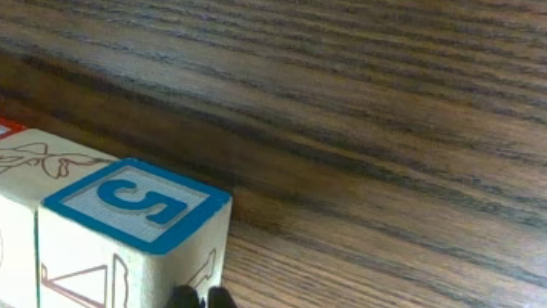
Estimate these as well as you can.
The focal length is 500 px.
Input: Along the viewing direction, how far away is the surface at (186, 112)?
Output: approx. 10.7 centimeters
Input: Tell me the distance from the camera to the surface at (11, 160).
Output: approx. 10.7 centimeters
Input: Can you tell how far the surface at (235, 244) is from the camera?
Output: approx. 11.3 centimeters
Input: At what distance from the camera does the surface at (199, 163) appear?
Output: approx. 11.0 centimeters
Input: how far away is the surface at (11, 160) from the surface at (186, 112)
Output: approx. 4.2 centimeters
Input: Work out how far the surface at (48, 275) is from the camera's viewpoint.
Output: approx. 9.6 centimeters
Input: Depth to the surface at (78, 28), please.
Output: approx. 11.0 centimeters
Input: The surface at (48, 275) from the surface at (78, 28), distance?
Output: approx. 5.6 centimeters
